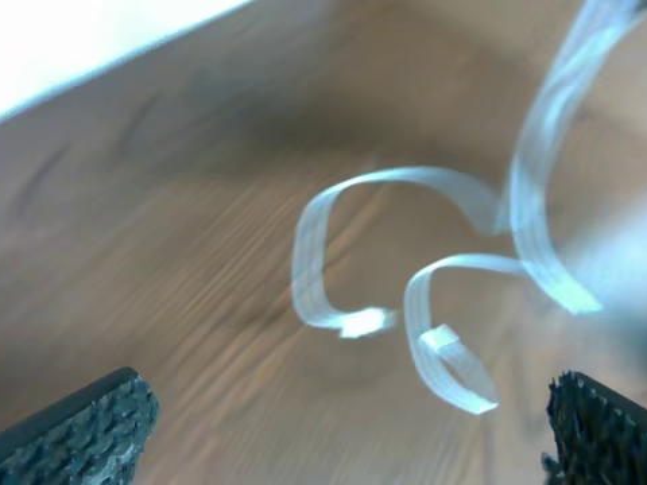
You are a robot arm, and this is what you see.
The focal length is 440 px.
Operator: Compute the depth of the spot at pixel column 57, row 274 in camera coordinates. I need it in mm. Use a full sentence.
Robot: The spot at pixel column 57, row 274 sits 360 millimetres from the camera.
Operator: how far between the spot at pixel column 437, row 78 and the spot at pixel column 285, row 291
I need it in mm. Use a full sentence.
Robot: A string stretched from the spot at pixel column 437, row 78 to the spot at pixel column 285, row 291 would measure 500 millimetres.
Operator: is the camera less than 200 millimetres away from the spot at pixel column 295, row 407
Robot: No
Operator: Which is at less depth: the spot at pixel column 437, row 78 or the spot at pixel column 76, row 278? Use a full sentence.
Robot: Depth-wise, of the spot at pixel column 437, row 78 and the spot at pixel column 76, row 278, the nearer is the spot at pixel column 76, row 278.
Operator: how much further back is the spot at pixel column 448, row 267 compared to the spot at pixel column 217, row 251
I need it in mm. Use a full sentence.
Robot: Behind the spot at pixel column 217, row 251, at a greater camera distance, sits the spot at pixel column 448, row 267, by 63 millimetres.
Operator: Looking at this photo, what's the depth of the spot at pixel column 285, row 291, in mm? Use a full sentence.
Robot: Seen from the camera, the spot at pixel column 285, row 291 lies at a depth of 403 millimetres.
